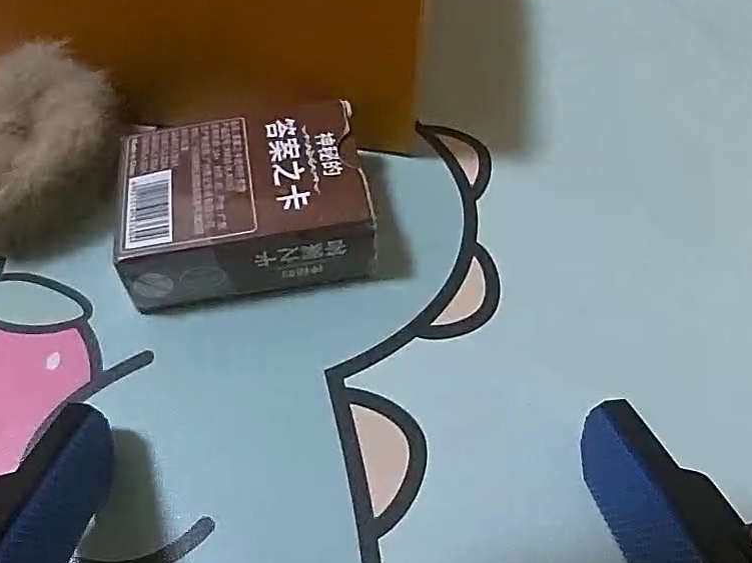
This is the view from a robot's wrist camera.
(1) For the grey-brown fluffy scrunchie to come late in a sideways sweep across the picture, which side should the sweep start on, right or left?
Solution: Right
(2) Say the grey-brown fluffy scrunchie is blown leftward. Does it drift toward the middle or the edge of the image?
Solution: The edge
